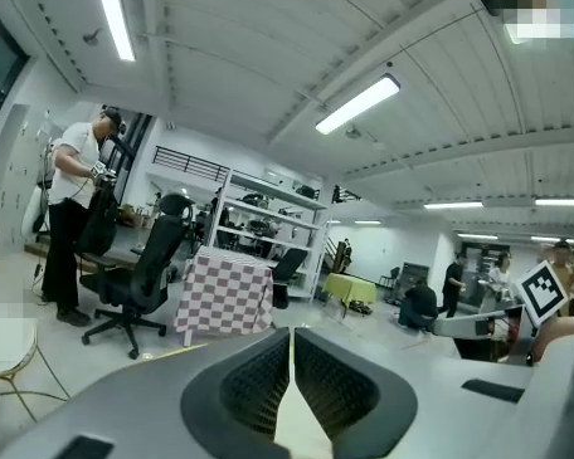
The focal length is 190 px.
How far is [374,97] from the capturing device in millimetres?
1529

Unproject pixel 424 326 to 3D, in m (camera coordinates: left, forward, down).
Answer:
(-2.470, 2.701, 1.725)

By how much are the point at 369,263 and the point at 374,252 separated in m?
0.404

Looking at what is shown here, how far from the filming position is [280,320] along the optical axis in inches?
91.61

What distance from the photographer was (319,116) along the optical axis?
2.532 m

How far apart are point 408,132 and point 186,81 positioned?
3225 millimetres

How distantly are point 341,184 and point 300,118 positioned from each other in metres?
2.154

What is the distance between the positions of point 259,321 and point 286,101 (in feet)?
8.919

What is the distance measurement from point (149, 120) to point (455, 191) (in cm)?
952.8

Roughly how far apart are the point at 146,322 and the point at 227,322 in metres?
0.660

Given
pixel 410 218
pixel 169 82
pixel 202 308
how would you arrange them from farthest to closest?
pixel 410 218 → pixel 169 82 → pixel 202 308

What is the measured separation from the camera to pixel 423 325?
2701 mm

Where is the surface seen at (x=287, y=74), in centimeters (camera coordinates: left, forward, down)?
(-0.3, 189.3, -183.8)

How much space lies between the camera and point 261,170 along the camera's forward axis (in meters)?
8.216

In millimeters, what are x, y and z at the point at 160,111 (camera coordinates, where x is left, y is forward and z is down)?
(2123, 2556, -2008)

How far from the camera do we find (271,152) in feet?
11.654

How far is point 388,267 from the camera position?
17.493 ft

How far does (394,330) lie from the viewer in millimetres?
2762

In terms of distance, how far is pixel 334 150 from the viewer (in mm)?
3368

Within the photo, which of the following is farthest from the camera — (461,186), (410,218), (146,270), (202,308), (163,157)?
(163,157)

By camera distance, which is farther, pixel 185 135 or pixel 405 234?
pixel 185 135

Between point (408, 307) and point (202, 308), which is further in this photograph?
point (408, 307)

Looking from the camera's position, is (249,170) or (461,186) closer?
(461,186)
